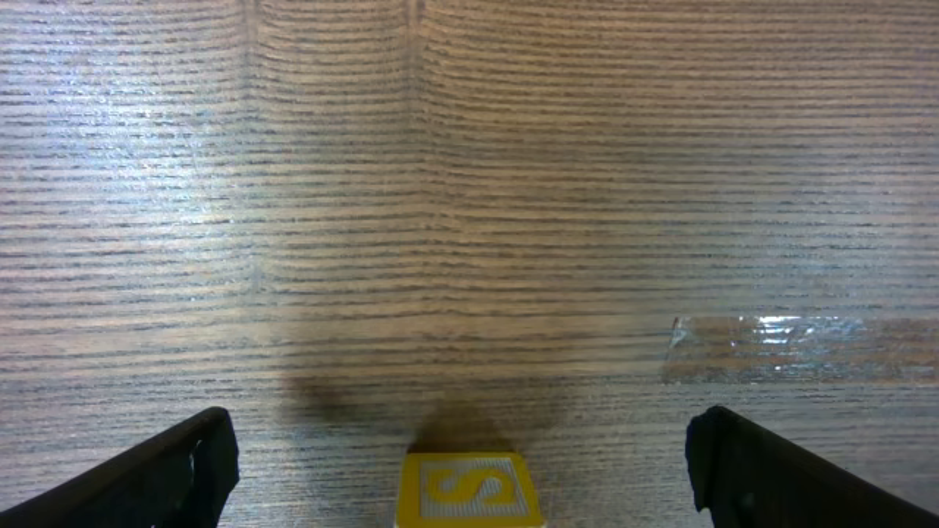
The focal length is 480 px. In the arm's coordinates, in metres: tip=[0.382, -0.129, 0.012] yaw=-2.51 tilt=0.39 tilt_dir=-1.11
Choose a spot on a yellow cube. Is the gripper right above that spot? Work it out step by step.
Yellow cube: pixel (468, 492)
Spot straight below the gripper: (459, 394)
Gap right in the image ≈ 0.002 m
Gap up in the image ≈ -0.015 m
Image right, in the arm's axes = (cos(yaw), sin(yaw)) = (cos(-2.51), sin(-2.51)) = (-0.807, -0.590)
Image up, in the arm's axes = (-sin(yaw), cos(yaw)) = (0.590, -0.807)
Move = gap right × image right + gap up × image up = 0.002 × (-0.807, -0.590) + (-0.015) × (0.590, -0.807) = (-0.010, 0.011) m
Target = tip + move = (0.382, -0.129) + (-0.010, 0.011) = (0.372, -0.118) m
Length of the move = √((-0.010)² + 0.011²) = 0.015 m
Lined up (within 0.02 m)? 0.015 < 0.02, so yes
